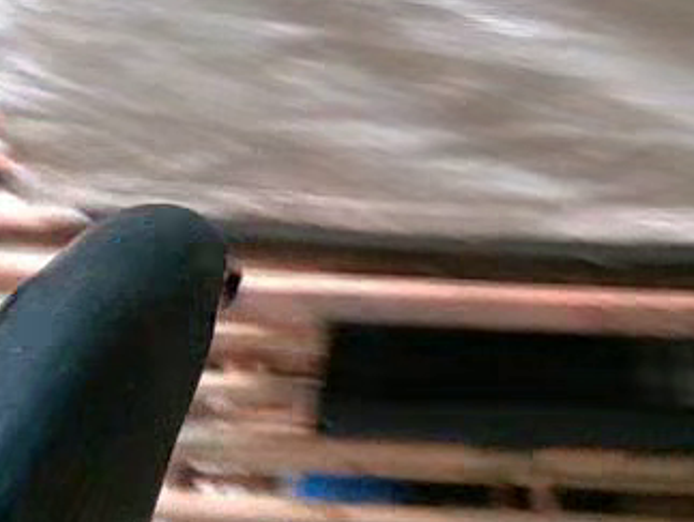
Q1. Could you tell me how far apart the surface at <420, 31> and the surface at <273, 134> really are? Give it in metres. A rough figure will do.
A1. 0.06m

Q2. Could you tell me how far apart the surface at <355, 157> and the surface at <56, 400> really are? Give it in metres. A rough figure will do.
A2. 0.24m

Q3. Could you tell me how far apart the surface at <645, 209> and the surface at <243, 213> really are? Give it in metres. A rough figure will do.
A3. 0.14m

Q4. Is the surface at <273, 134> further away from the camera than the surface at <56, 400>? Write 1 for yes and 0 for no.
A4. 1

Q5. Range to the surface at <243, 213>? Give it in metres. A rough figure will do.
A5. 0.32m

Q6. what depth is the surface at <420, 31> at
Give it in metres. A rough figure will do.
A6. 0.27m

